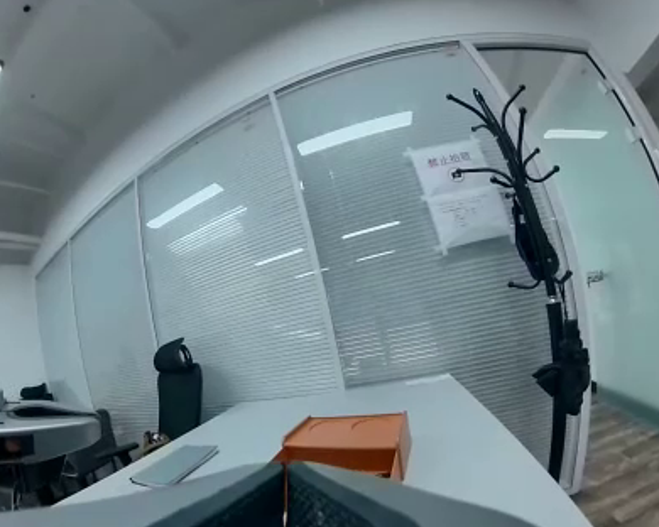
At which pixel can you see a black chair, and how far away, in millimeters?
(176, 379), 1010 millimeters

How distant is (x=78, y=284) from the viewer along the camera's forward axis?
5.182ft

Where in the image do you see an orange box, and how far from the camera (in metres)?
(347, 443), 0.403 metres

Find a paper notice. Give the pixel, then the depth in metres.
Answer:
(470,215), 1.070 metres

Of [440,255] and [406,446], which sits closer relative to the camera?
[406,446]

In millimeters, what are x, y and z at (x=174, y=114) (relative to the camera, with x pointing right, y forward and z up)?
(-1042, 1607, 1150)

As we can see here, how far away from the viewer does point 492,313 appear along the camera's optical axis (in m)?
0.988

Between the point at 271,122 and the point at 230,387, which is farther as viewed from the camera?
the point at 271,122

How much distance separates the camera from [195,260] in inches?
51.79

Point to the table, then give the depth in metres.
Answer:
(482,446), 0.390 metres

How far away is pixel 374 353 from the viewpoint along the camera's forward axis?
105.0 centimetres

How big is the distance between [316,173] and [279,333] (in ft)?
2.595

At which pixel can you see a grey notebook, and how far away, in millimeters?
(173,465), 450 millimeters

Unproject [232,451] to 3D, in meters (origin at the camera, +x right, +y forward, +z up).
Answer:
(-0.259, 0.540, -0.513)

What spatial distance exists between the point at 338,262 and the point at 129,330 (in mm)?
1447

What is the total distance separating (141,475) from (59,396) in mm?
2621

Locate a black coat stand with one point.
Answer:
(536, 235)

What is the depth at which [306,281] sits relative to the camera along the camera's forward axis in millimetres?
1162

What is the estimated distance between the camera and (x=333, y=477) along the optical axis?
0.070 meters

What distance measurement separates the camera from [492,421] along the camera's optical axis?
1.579 ft

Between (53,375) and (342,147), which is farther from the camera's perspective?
(53,375)

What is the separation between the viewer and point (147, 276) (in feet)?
4.544

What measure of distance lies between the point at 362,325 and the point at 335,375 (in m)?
0.256
